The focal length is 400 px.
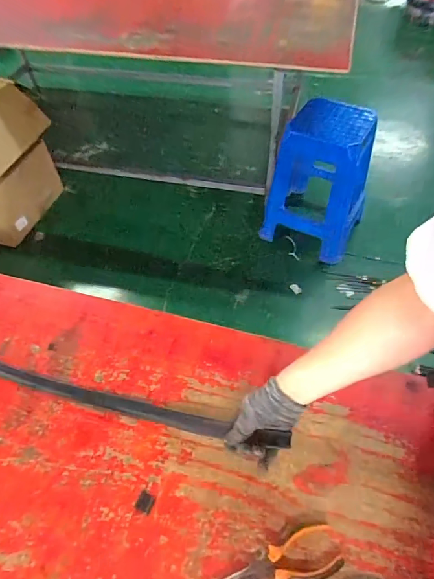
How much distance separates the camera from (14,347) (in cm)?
72.3

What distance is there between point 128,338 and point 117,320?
0.046 m

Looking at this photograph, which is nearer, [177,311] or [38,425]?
[38,425]

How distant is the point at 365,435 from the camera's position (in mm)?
610

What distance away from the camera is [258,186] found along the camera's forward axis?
1945 millimetres

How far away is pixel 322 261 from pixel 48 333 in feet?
4.498

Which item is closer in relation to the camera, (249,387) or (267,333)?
(249,387)

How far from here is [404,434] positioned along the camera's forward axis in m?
0.605

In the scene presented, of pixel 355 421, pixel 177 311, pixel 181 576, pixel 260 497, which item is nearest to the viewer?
pixel 181 576

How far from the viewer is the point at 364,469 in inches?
22.85

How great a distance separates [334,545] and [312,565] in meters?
0.038

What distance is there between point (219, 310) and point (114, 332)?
0.974 metres

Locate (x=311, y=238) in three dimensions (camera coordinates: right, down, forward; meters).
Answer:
(0.434, -0.234, 1.846)

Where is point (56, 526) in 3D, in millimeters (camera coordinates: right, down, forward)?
(-216, 318, 539)

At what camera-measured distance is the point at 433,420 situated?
1.998ft

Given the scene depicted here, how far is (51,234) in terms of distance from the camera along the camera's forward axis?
1.930m

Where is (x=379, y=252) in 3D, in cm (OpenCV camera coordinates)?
(76.2, -17.2, 188.1)

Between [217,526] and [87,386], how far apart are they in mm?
298

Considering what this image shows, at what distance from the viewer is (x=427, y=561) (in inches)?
19.96

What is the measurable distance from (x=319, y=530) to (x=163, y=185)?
1.745 m

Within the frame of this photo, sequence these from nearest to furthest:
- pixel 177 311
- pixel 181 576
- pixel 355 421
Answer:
pixel 181 576, pixel 355 421, pixel 177 311

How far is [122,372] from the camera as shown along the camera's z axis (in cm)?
68.1

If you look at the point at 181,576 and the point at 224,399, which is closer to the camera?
the point at 181,576
